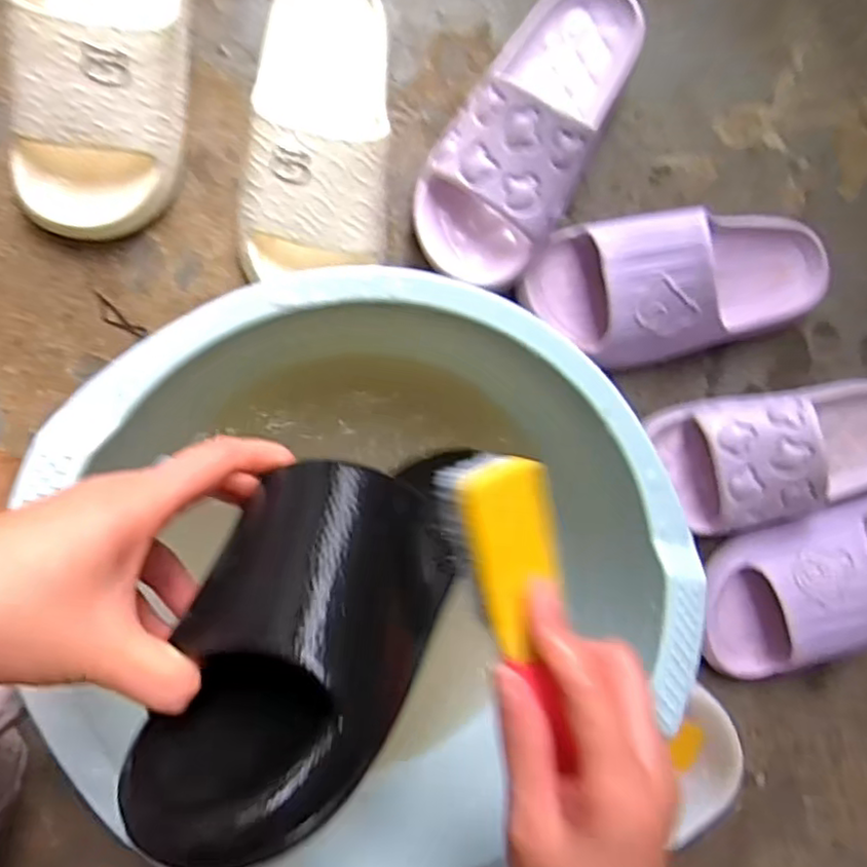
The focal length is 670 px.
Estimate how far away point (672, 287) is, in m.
0.488
